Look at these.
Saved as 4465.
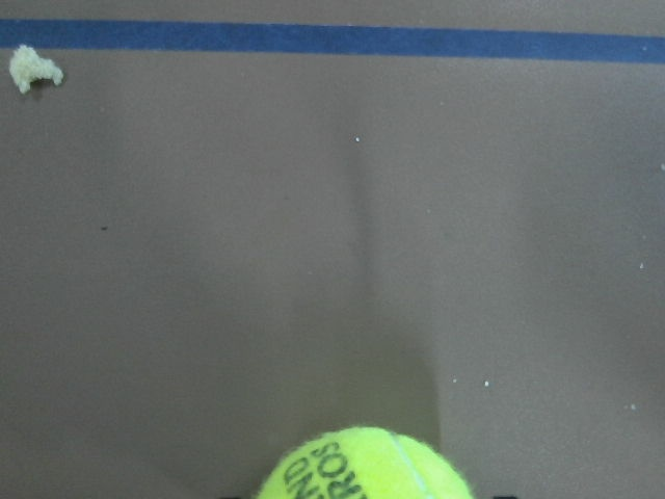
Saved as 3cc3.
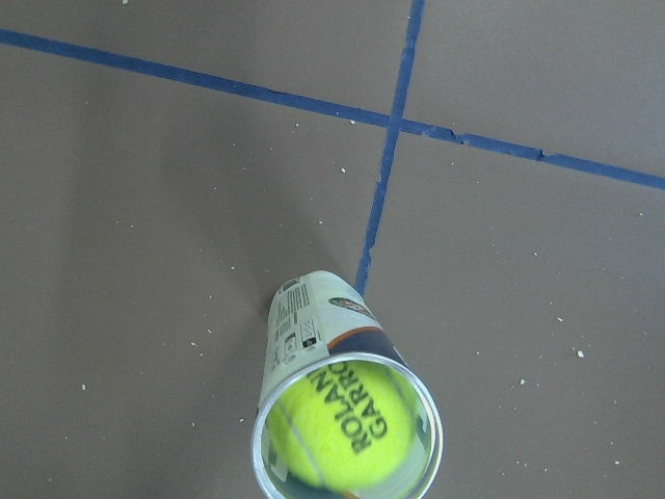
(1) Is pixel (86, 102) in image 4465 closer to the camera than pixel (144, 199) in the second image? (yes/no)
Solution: Yes.
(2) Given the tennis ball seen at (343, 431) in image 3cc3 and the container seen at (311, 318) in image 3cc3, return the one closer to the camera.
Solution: The tennis ball.
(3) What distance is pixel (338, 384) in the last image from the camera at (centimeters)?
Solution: Around 22.0 cm.
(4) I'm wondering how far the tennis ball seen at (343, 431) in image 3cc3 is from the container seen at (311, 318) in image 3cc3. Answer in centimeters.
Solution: Around 5.9 cm.
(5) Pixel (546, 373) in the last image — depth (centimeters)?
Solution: Around 42.7 cm.
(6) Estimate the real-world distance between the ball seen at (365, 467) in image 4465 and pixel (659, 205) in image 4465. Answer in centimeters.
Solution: Around 14.0 cm.
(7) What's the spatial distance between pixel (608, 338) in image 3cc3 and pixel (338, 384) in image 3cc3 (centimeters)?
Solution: Around 32.0 cm.
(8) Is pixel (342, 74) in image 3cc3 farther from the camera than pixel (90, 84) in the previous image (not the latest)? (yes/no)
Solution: Yes.
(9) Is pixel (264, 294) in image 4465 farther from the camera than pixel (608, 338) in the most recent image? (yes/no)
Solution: No.
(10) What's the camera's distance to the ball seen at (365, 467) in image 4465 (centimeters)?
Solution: Around 12.0 cm.
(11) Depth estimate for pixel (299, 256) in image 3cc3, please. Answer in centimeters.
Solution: Around 38.9 cm.
